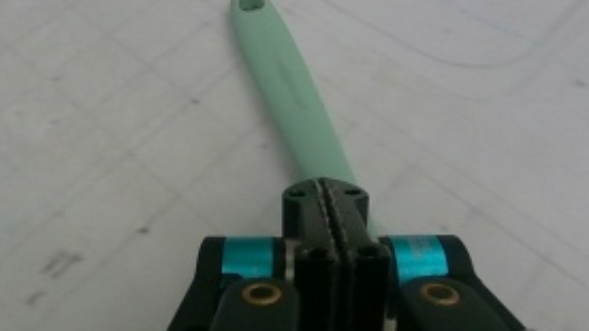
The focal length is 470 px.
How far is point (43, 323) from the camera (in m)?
0.105
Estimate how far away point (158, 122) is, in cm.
12.9
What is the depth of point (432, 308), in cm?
6.4
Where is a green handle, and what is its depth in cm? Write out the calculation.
Position in the image: (272, 54)
Endpoints: (265, 100), (312, 79)
Apparent span = sqrt((312 - 265)**2 + (100 - 79)**2) = 51 px
True span ~ 1.5 cm
Distance from the camera = focal length * true span / apparent span = 470 * 1.5 / 51 = 13.8 cm
